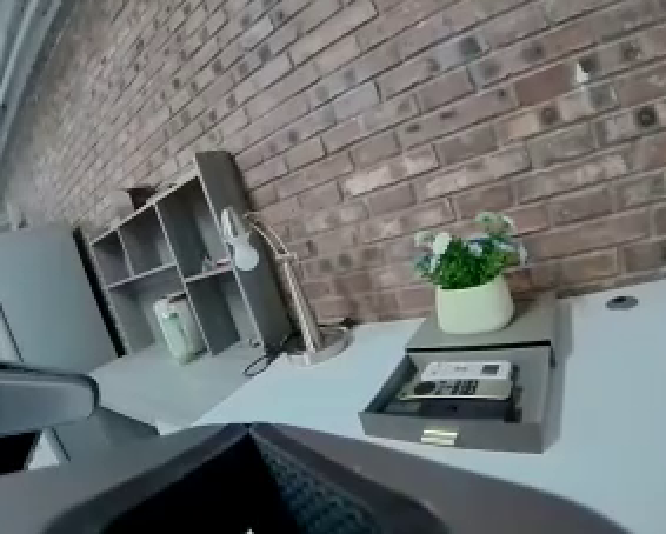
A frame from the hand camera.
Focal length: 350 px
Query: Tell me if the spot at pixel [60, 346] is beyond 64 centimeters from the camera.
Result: Yes
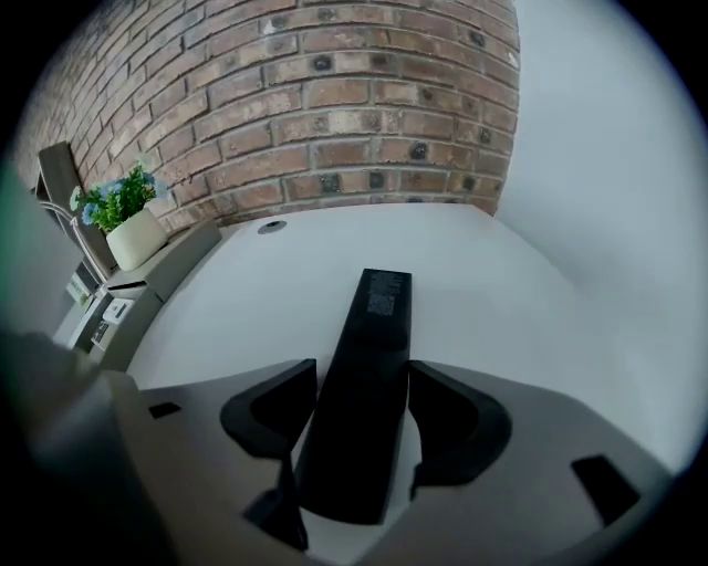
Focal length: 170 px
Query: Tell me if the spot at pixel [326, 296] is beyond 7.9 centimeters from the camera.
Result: Yes
